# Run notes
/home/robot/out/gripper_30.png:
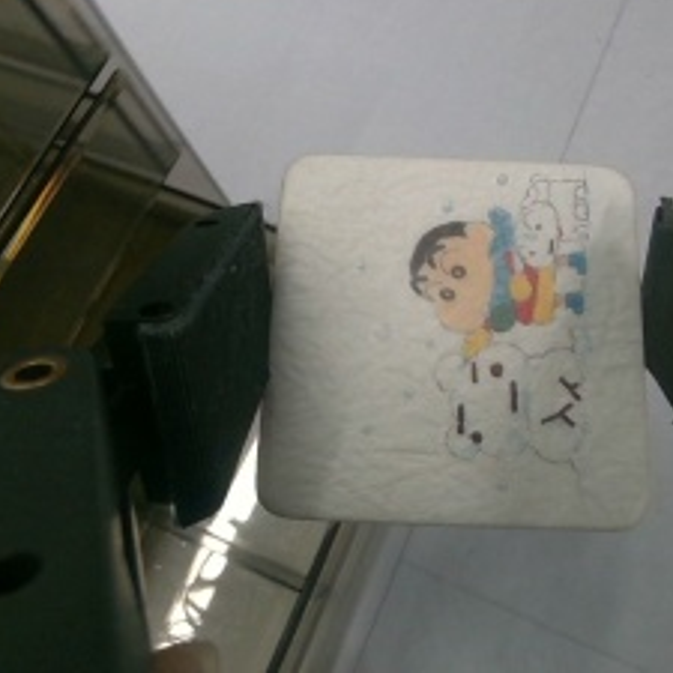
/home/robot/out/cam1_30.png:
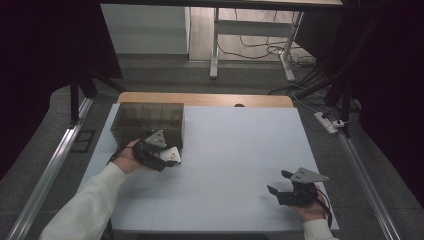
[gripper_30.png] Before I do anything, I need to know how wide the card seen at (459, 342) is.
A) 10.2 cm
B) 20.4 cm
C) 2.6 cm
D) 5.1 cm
D) 5.1 cm
